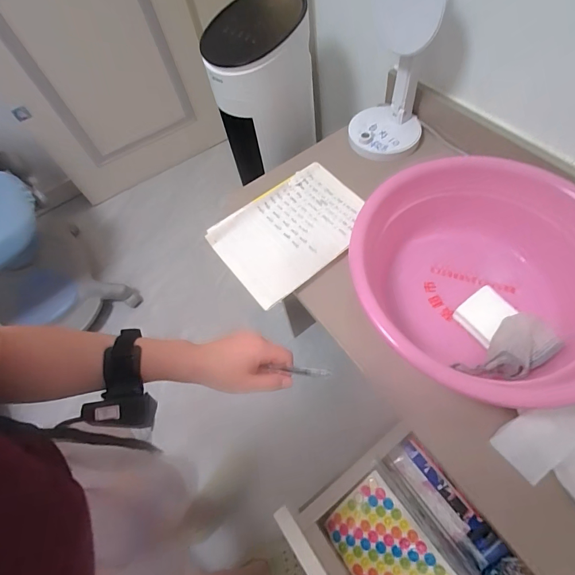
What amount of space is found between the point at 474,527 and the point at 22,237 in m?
1.531

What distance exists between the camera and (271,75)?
0.653 meters

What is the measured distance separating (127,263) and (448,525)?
61.57 inches

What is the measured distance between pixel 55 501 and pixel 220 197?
1.669 metres

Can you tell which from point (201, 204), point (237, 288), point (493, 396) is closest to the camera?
point (493, 396)

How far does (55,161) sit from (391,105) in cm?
165.8

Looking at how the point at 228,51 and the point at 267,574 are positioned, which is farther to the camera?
the point at 267,574

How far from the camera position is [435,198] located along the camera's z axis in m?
0.558

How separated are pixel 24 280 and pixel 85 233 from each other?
345mm

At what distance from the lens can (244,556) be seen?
1.072 m

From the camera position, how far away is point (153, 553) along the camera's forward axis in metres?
0.510

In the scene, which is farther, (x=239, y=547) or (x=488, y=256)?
(x=239, y=547)

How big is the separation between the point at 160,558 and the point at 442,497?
0.381m

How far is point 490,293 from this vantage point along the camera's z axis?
523 mm

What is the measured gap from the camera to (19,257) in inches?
61.90

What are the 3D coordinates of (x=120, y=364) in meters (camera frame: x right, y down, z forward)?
(-0.180, 0.079, 0.410)

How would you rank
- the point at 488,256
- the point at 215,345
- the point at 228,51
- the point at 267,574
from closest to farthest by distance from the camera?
the point at 215,345
the point at 488,256
the point at 228,51
the point at 267,574

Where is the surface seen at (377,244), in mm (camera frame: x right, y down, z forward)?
(133, -66, 524)

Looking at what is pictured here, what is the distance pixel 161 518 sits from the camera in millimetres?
550

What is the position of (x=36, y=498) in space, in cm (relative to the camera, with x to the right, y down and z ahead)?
(-18.1, 15.0, 28.9)

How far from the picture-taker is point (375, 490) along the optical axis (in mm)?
496

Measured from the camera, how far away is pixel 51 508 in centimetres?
30.2

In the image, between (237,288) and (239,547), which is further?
(237,288)
